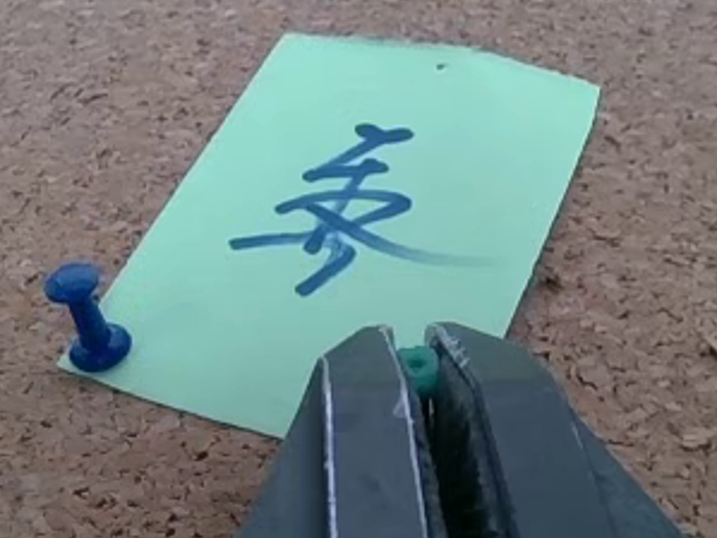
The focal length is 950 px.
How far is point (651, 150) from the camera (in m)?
0.131
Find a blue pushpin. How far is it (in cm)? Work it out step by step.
Location: (99, 347)
Endpoints: (60, 268), (110, 367)
Size in pixels = √((110 − 60)² + (367 − 268)²) = 111 px
True size ≈ 1.4 cm
Distance = focal length × true size ÷ size in pixels = 950 × 1.4 ÷ 111 = 12.0 cm
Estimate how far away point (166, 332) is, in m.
0.122
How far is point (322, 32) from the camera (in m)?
0.159
